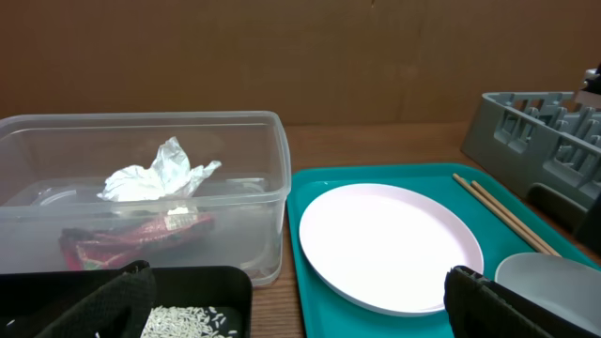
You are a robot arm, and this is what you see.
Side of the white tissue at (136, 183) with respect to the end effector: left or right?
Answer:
left
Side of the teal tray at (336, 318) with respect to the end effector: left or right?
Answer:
right
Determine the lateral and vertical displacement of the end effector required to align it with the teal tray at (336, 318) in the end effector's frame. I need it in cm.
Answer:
3.1 centimetres to the right, 16.0 centimetres down
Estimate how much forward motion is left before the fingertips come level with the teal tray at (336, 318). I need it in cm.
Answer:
about 11.0 centimetres
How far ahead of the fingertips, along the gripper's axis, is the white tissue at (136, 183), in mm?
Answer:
about 227 millimetres
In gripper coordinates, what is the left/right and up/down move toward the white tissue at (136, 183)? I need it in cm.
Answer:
18.4 centimetres to the left, 9.1 centimetres down
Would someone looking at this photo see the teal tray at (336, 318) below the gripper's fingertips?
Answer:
yes
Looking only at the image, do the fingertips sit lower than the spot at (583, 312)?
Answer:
no
